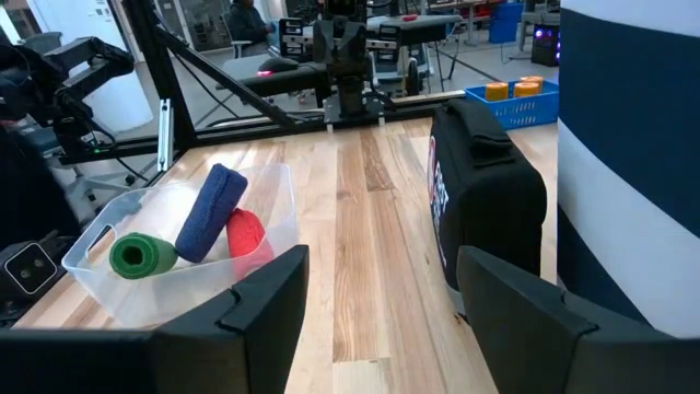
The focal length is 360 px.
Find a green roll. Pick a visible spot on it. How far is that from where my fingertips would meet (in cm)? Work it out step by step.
Where the fingertips would meet: at (385, 259), depth: about 10.9 cm
Green roll: at (142, 255), depth: about 29.6 cm
Forward = object depth - fingertip depth = 29.6 - 10.9 = 18.7 cm
Right of the fingertips: about -18.6 cm
Down from the fingertips: about 2.9 cm
Distance = sqrt(forward^2 + right^2 + down^2) = sqrt(18.7^2 + (-18.6)^2 + 2.9^2) = 26.5 cm
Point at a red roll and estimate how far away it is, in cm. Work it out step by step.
Position in the image: (246, 240)
Edges: (229, 246), (265, 237)
Span in the image = sqrt((265 - 229)^2 + (246 - 237)^2) = 37 px
Actual span: about 3.6 cm
Depth = focal length * actual span / span in the image = 360 * 3.6 / 37 = 35.0 cm
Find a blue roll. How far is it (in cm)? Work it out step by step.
Position in the image: (224, 185)
Edges: (187, 260), (232, 169)
Span in the image = sqrt((232 - 187)^2 + (260 - 169)^2) = 102 px
Actual span: about 10.4 cm
Depth = focal length * actual span / span in the image = 360 * 10.4 / 102 = 36.7 cm
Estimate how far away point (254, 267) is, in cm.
32.1
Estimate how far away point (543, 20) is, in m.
4.700
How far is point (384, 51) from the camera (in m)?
0.549
